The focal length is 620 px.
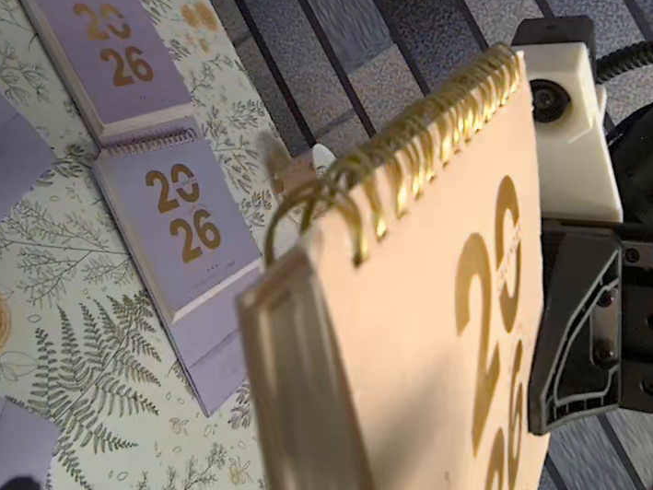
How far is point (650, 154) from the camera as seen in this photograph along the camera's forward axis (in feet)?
0.974

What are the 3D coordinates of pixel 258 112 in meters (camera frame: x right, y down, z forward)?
(-0.087, -0.164, 0.797)

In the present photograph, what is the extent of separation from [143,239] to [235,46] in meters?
0.469

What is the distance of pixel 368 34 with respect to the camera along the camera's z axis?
2.662 feet

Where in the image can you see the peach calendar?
[424, 412]

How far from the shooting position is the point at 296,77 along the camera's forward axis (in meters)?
0.864

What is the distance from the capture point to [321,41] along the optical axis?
2.745 ft

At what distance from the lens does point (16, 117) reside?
1.482 ft

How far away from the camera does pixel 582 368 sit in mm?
245

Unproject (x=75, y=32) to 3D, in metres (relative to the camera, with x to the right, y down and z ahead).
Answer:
(-0.218, -0.174, 0.524)

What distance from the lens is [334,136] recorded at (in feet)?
2.836

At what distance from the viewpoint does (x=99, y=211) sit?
49.8 cm

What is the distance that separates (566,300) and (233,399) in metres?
0.365
